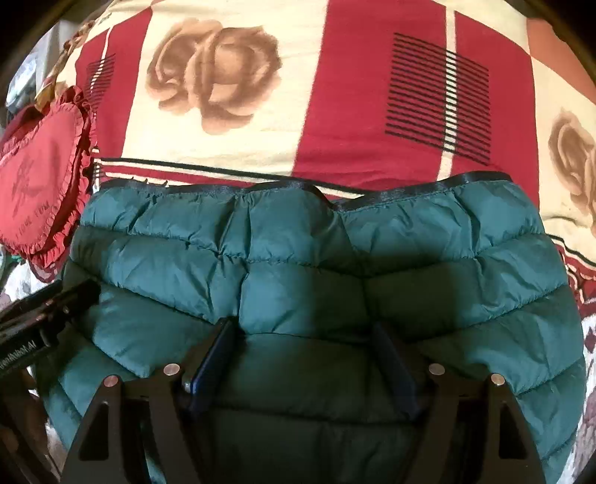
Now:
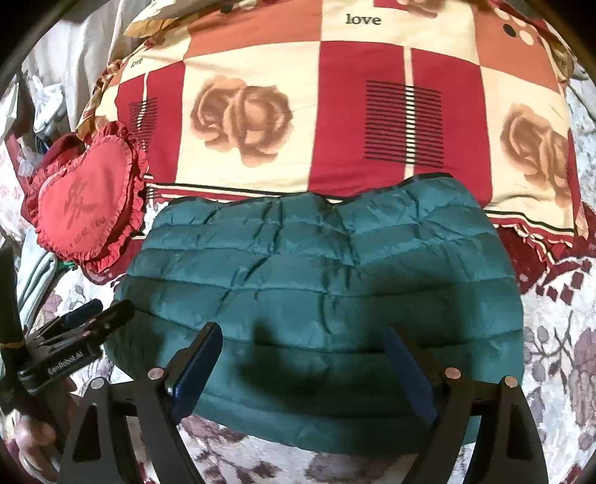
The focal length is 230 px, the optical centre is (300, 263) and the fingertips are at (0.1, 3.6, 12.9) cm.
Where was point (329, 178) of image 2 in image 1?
[328, 156]
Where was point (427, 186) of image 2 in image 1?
[487, 194]
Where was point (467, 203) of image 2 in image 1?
[537, 229]
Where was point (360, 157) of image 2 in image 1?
[377, 130]
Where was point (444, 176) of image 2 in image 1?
[507, 180]
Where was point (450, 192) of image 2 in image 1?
[518, 208]
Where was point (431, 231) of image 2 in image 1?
[499, 281]
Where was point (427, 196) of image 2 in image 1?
[488, 211]
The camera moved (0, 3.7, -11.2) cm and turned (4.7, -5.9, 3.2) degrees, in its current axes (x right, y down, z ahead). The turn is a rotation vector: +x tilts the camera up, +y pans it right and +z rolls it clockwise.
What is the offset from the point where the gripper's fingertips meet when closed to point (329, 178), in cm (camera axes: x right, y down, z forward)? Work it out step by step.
Same point in image 1: (328, 156)
Lens distortion: small
Corrected for the turn = (328, 156) rotated by (-4.7, 5.9, -3.2) degrees = (346, 175)
Parallax in x = 346 − 329 = 17 px
Pixels from centre = 346 − 300 = 46 px
Depth = (focal length × move right − pixels from centre × move ahead) / parallax = (230 × 0 − 46 × (-11.2)) / 17 = (0 − (-515.2)) / 17 = 515.2 / 17 = 30.3 cm
Right of the camera ≈ 4.1 cm
Down from the camera ≈ -11.9 cm
Offset = (right, down, depth) − fingertips = (4.1, -11.9, 30.3) − (0.1, 3.6, 12.9) = (4.0, -15.5, 17.4) cm
If I closed now, would that point be between the fingertips? no
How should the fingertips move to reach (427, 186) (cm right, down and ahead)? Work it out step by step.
Same point in image 1: (487, 194)
Lens distortion: too large to triangulate
Depth by eye ≈ 21.0 cm
Right of the camera ≈ 13.6 cm
Down from the camera ≈ -8.3 cm
Offset = (right, down, depth) − fingertips = (13.6, -8.3, 21.0) − (0.1, 3.6, 12.9) = (13.5, -11.9, 8.1) cm
If I closed now, would that point be between the fingertips? no
